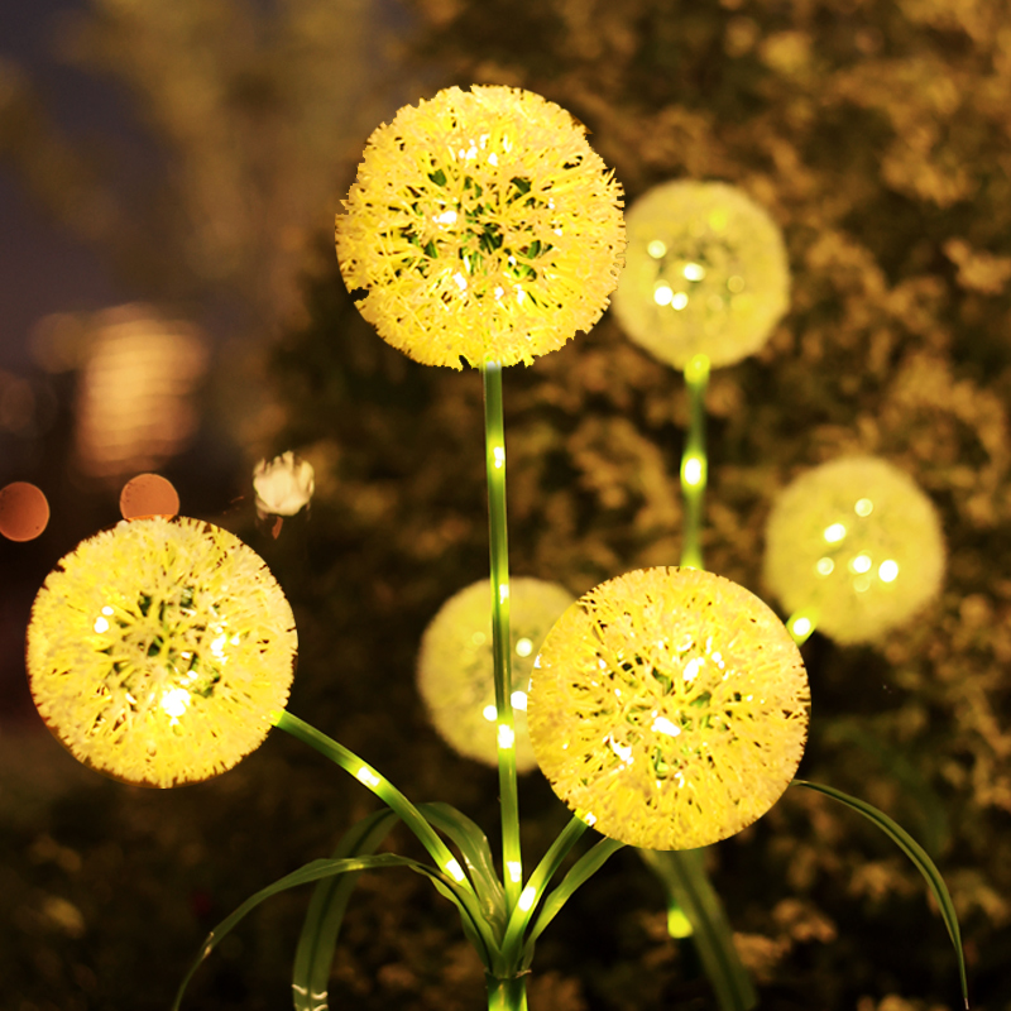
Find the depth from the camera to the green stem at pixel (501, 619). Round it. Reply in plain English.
The range from the camera to the green stem at pixel (501, 619) is 47 centimeters.
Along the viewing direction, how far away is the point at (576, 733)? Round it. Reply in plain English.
In this image, the depth of the point at (576, 733) is roughly 40 centimeters.
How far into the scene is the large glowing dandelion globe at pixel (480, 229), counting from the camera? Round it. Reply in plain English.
The camera is separated from the large glowing dandelion globe at pixel (480, 229) by 42 centimeters.
